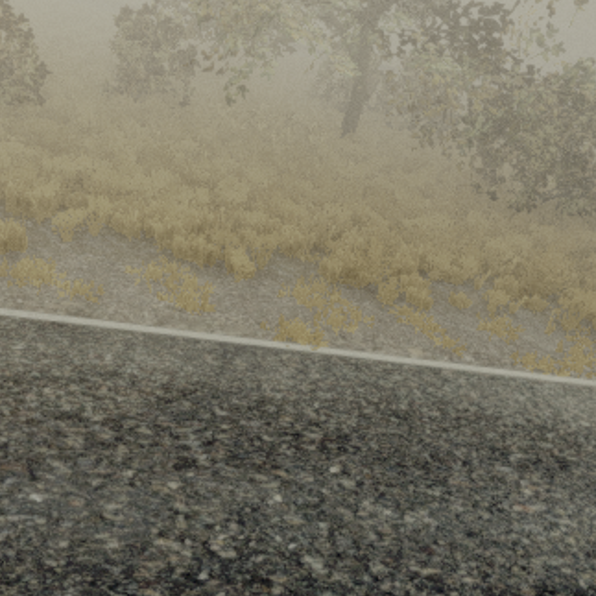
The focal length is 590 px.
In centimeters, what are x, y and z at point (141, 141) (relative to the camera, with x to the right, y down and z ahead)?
(-333, -325, 1252)

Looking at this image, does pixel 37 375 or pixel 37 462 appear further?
pixel 37 375

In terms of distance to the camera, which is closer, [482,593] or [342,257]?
[482,593]

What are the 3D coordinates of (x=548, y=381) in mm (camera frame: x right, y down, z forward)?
(3147, 1082, 7633)

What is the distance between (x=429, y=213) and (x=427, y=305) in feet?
15.6

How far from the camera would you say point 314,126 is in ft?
54.9

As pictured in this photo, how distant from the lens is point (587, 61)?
13619mm

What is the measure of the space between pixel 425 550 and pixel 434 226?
894 cm

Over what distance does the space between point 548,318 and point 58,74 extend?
14.7 meters

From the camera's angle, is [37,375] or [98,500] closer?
[98,500]

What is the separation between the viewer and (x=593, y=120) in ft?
46.0

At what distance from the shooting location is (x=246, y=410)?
544 cm

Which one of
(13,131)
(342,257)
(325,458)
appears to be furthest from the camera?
(13,131)

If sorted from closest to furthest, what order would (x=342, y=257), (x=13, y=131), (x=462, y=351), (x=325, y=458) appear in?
(x=325, y=458), (x=462, y=351), (x=342, y=257), (x=13, y=131)

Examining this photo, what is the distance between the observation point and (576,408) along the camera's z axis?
7.08 m

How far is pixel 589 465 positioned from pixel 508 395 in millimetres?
1214

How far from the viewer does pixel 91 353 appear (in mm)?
5688

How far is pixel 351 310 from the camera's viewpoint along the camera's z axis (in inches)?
331

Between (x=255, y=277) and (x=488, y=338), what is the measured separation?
3.48 metres

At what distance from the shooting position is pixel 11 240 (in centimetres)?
757

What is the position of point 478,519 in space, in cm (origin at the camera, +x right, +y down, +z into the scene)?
(148, 185, 485)

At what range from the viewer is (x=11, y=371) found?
5.11 meters

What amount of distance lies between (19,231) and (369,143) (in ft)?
44.4
